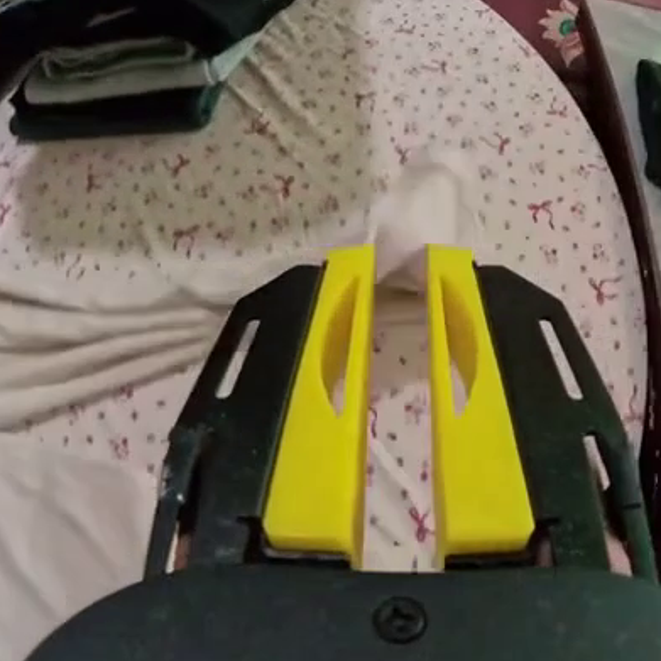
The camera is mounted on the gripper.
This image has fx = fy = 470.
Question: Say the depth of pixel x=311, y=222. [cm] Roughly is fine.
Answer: 35 centimetres

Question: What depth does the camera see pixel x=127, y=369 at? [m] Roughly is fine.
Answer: 0.33 metres

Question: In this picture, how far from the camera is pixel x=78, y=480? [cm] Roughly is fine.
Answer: 30 centimetres

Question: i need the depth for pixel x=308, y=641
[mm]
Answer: 49 millimetres

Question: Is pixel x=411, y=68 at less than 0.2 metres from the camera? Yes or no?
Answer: no

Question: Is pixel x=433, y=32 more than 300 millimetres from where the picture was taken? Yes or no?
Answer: yes

